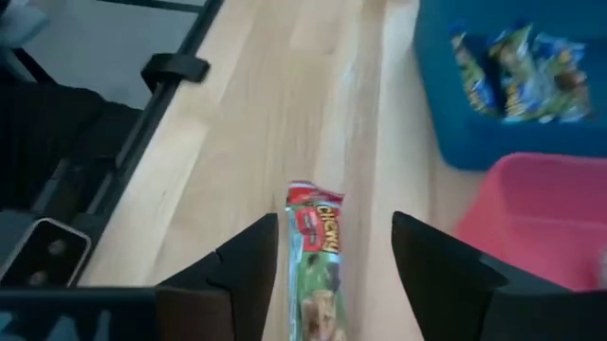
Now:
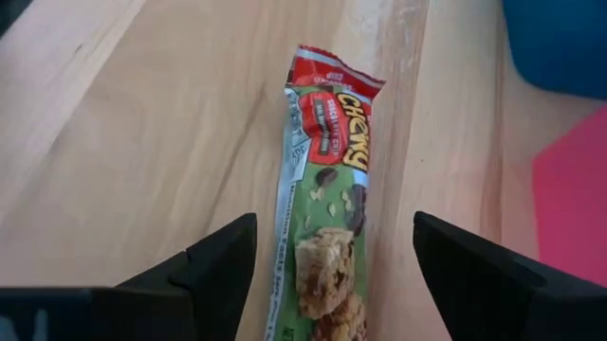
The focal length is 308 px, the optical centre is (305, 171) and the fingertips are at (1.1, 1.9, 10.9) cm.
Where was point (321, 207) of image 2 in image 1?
[312, 278]
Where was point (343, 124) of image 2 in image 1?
[320, 226]
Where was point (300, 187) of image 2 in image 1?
[300, 266]
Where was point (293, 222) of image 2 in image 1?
[298, 288]
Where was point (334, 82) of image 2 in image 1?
[315, 196]
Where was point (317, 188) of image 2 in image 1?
[309, 267]
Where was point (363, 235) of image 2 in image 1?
[340, 293]
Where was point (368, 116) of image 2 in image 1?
[336, 216]
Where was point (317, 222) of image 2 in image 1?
[311, 287]
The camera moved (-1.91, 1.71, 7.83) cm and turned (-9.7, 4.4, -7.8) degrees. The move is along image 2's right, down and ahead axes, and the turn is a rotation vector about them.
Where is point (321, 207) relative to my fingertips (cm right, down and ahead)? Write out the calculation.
Same point in image 1: (312, 278)
Lens distortion: small
With the camera's turn undone = (312, 278) rotated by (9.7, -4.4, 7.8) degrees = (278, 221)
Disparity in x = 278 - 321 = -43 px
Pixels from centre = 278 - 305 = -27 px
Depth = (focal length * move right - pixels from centre * move ahead) / disparity = (308 * (-1.91) - (-27) * 7.83) / (-43) = (-588.28 - (-211.41)) / (-43) = -376.87 / (-43) = 8.8 cm
Right of the camera = (x - centre x) * depth / focal length = (321 - 305) * 8.8 / 308 = 0.5 cm
Down from the camera = (y - centre y) * depth / focal length = (207 - 171) * 8.8 / 308 = 1.0 cm
From the fingertips = (right, down, depth) - fingertips = (0.5, 1.0, 8.8) - (1.1, 1.9, 10.9) = (-0.6, -0.9, -2.1) cm
Between the fingers? maybe
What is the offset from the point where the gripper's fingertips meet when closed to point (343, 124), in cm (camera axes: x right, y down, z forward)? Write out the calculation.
Same point in image 1: (320, 226)
Lens distortion: small
With the camera's turn undone = (320, 226) rotated by (9.7, -4.4, 7.8) degrees = (292, 173)
Disparity in x = 292 - 343 = -51 px
Pixels from centre = 292 - 305 = -13 px
Depth = (focal length * move right - pixels from centre * move ahead) / disparity = (308 * (-1.91) - (-13) * 7.83) / (-51) = (-588.28 - (-101.79)) / (-51) = -486.49 / (-51) = 9.5 cm
Right of the camera = (x - centre x) * depth / focal length = (343 - 305) * 9.5 / 308 = 1.2 cm
Down from the camera = (y - centre y) * depth / focal length = (124 - 171) * 9.5 / 308 = -1.4 cm
From the fingertips = (right, down, depth) - fingertips = (1.2, -1.4, 9.5) - (1.1, 1.9, 10.9) = (0.1, -3.3, -1.4) cm
Between the fingers? no
